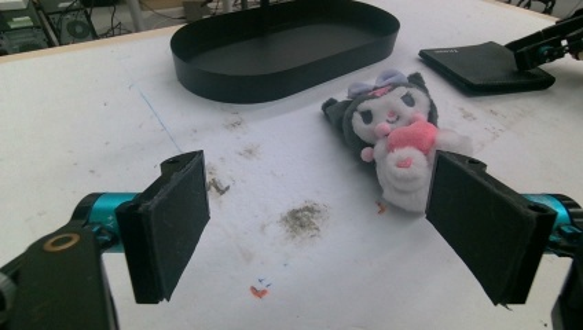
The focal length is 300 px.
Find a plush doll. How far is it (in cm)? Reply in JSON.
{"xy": [402, 154], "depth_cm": 17.2}
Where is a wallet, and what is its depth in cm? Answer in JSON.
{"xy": [479, 65], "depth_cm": 34.6}
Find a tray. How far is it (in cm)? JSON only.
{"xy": [256, 54], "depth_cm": 35.9}
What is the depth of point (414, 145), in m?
0.174
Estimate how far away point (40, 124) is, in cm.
24.9
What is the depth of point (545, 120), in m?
0.293
